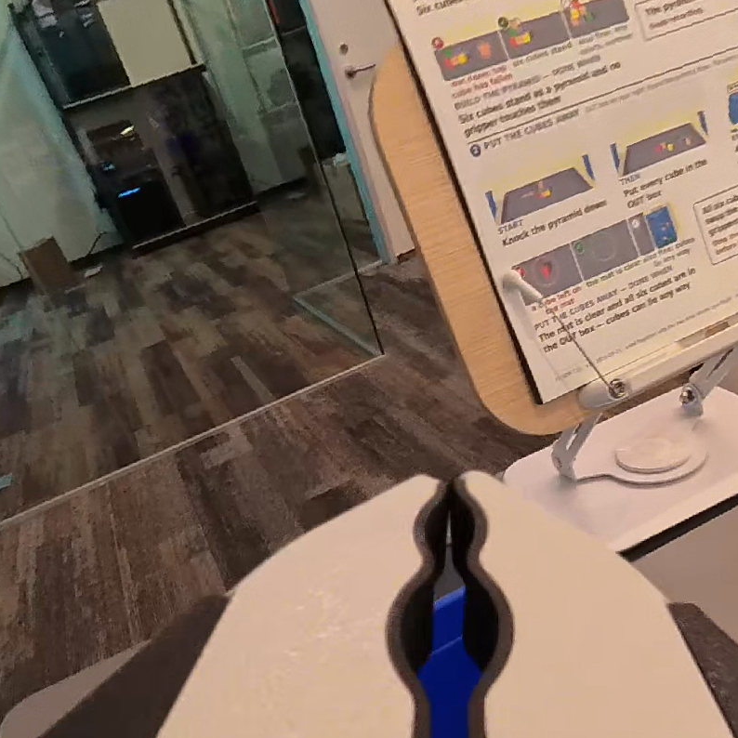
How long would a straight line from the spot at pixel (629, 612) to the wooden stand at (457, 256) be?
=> about 37.6 cm
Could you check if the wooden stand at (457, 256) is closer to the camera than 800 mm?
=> yes
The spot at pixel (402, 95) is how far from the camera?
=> about 45.4 cm
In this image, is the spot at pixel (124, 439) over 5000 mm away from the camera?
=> no
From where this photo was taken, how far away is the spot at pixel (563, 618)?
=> about 8.6 cm
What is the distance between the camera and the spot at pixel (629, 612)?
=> about 8.7 cm
